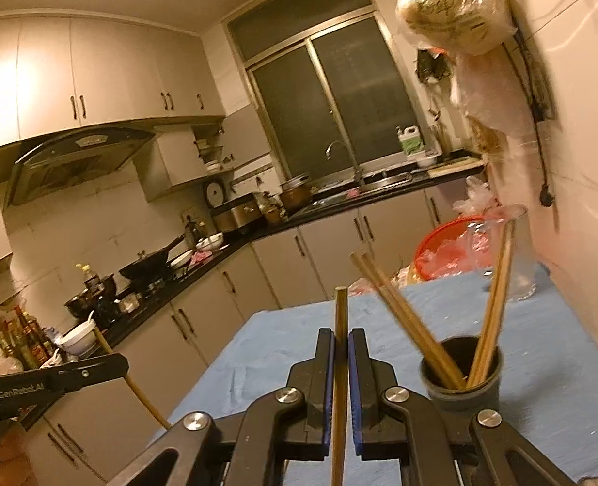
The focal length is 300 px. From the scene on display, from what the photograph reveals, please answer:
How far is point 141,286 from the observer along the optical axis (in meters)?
1.350

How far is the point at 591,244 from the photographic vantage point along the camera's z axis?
1.159 ft

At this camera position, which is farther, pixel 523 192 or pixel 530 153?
pixel 523 192

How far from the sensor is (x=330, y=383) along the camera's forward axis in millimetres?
84

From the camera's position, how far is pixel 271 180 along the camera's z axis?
2284mm

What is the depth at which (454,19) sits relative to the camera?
1.255ft

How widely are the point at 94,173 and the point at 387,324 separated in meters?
1.765

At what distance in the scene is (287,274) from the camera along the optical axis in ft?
6.144

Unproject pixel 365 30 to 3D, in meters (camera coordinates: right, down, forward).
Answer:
(0.419, -1.558, 1.726)

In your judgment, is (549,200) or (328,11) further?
(328,11)

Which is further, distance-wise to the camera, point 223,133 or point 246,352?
point 223,133

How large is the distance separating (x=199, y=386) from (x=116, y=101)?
1.540 metres

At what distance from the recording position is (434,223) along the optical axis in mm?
1417

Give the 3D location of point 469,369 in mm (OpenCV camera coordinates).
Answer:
(174, 132, 252)

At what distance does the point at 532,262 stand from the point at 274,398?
0.492m

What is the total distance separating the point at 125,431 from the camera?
2.715 ft

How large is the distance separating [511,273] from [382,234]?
116.6cm
